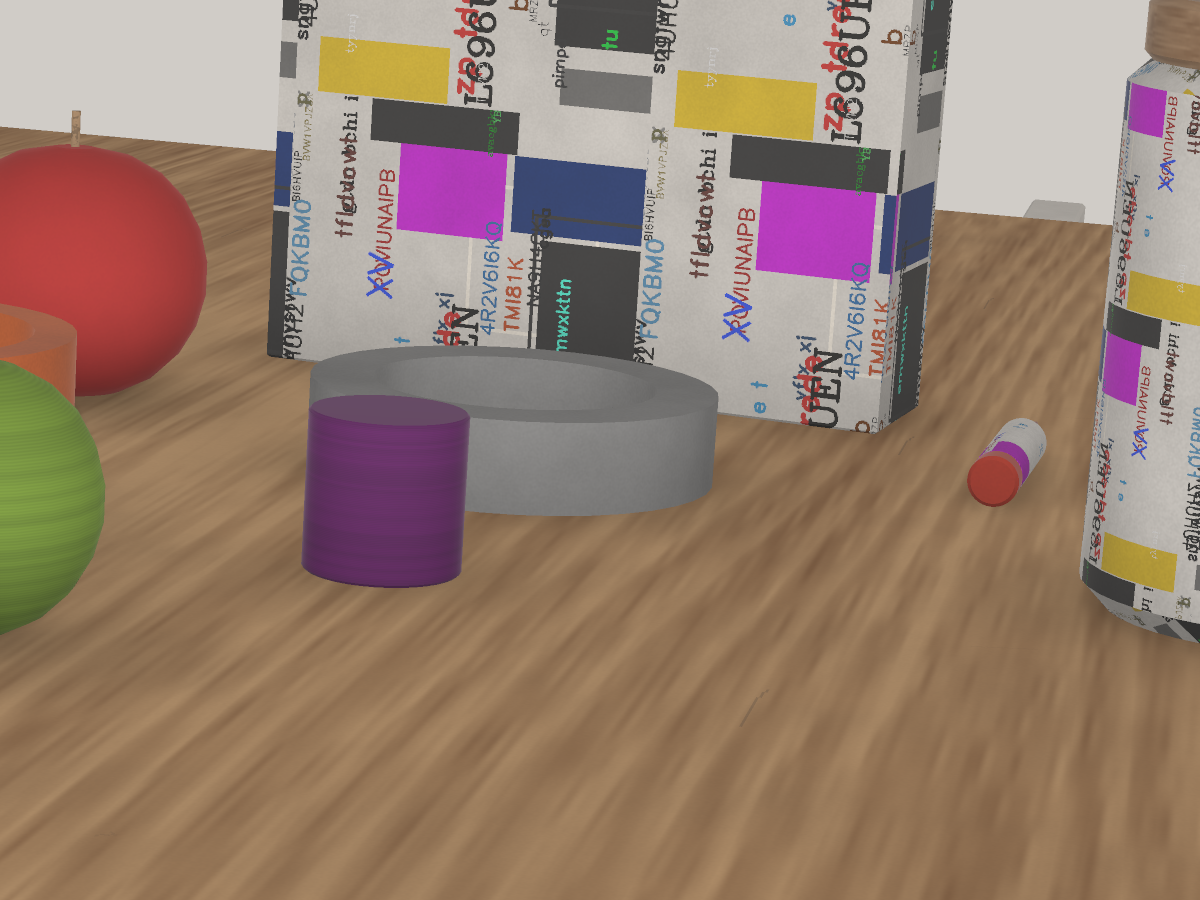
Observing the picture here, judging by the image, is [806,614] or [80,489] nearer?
[80,489]

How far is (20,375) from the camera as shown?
2.226ft

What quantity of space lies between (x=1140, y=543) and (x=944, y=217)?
0.75m

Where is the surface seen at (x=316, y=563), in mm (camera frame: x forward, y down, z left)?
(759, 26, 65)

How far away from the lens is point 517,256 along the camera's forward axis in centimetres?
100.1

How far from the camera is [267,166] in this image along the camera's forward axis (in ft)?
4.96

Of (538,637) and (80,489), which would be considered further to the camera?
(538,637)

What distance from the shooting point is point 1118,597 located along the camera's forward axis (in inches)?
29.97

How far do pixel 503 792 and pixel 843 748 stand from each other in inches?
3.08

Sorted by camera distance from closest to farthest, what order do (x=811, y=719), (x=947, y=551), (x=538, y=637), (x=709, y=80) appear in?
(x=811, y=719) → (x=538, y=637) → (x=947, y=551) → (x=709, y=80)

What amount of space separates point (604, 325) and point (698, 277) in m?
0.03

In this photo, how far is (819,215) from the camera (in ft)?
3.18

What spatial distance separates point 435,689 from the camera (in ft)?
2.21

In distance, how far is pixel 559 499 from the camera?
0.84m

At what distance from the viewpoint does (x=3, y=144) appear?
1.53m

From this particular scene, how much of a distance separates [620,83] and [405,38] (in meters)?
0.07

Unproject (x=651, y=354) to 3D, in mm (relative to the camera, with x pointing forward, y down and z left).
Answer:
(992, -29, -15)

